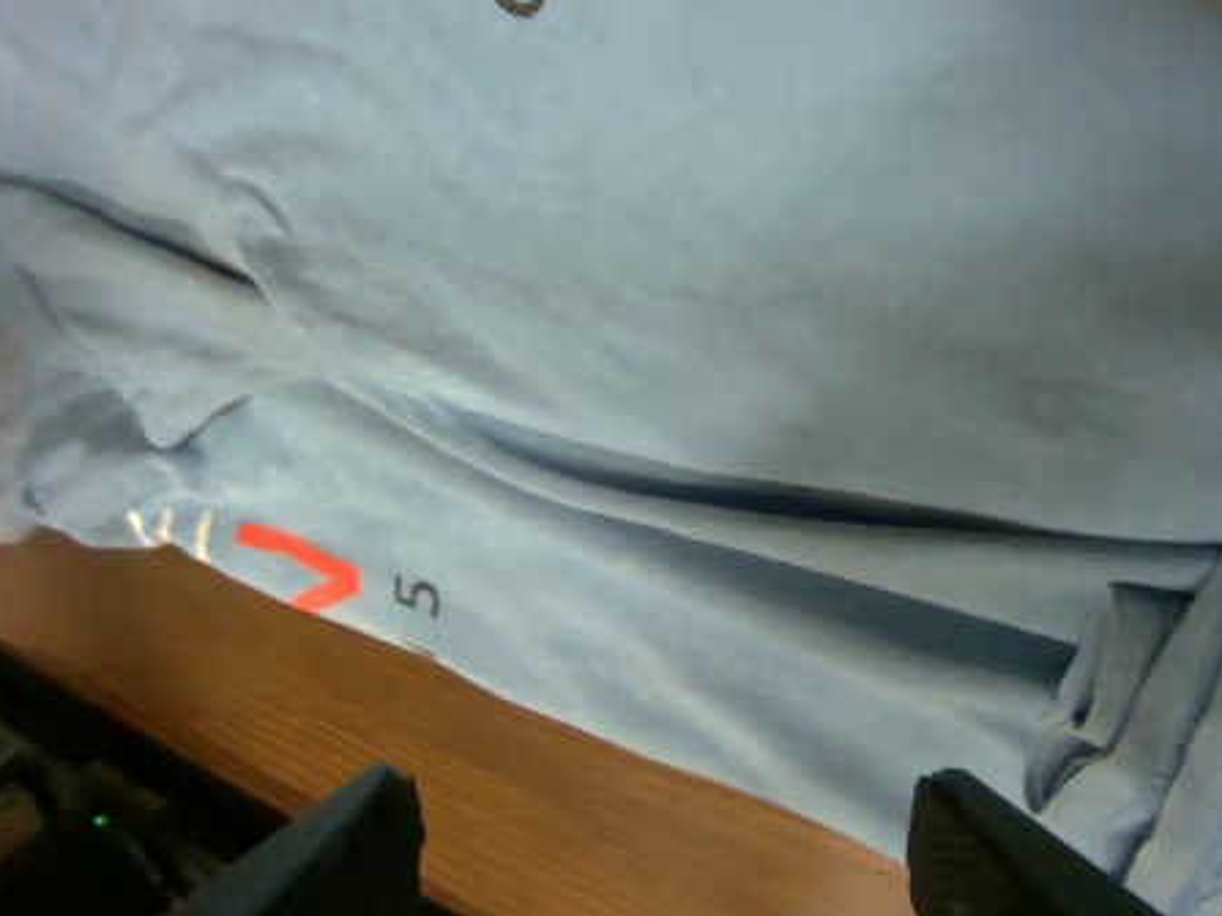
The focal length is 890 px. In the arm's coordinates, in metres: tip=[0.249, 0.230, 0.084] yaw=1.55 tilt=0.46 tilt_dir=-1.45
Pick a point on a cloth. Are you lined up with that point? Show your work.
Cloth: at (734, 356)
Where the gripper would land: (864, 493)
Offset right in the image ~ -0.027 m
Offset up in the image ~ 0.021 m
Image right, in the arm's axes = (cos(yaw), sin(yaw)) = (cos(1.55), sin(1.55)) = (0.021, 1.000)
Image up, in the arm's axes = (-sin(yaw), cos(yaw)) = (-1.000, 0.021)
Move = offset right * image right + offset up * image up = -0.027 * (0.021, 1.000) + 0.021 * (-1.000, 0.021) = (-0.022, -0.027) m
New position = tip + move = (0.249, 0.230) + (-0.022, -0.027) = (0.227, 0.203) m
Distance to move = sqrt((-0.022)**2 + (-0.027)**2) = 0.035 m
Lined up (within 0.02 m)? 0.035 >= 0.02, so no
